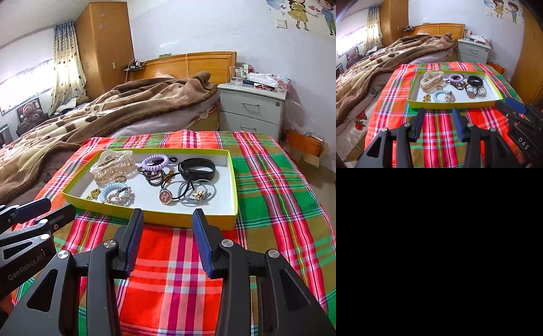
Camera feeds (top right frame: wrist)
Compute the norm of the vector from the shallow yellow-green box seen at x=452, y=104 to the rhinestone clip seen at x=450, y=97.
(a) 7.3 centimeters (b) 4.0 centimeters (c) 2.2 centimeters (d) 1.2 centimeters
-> (b)
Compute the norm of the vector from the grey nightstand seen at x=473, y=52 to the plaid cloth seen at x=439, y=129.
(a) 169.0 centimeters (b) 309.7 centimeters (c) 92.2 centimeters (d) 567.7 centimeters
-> (c)
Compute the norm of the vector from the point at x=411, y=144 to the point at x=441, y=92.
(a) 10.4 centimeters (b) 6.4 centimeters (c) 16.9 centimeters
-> (c)
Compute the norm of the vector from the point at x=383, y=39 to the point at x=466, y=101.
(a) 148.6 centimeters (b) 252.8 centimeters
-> (b)
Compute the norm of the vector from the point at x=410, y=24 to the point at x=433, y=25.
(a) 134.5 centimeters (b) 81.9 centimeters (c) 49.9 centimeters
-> (b)
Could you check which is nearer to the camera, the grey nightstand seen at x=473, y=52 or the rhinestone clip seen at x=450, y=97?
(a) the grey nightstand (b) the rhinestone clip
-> (b)
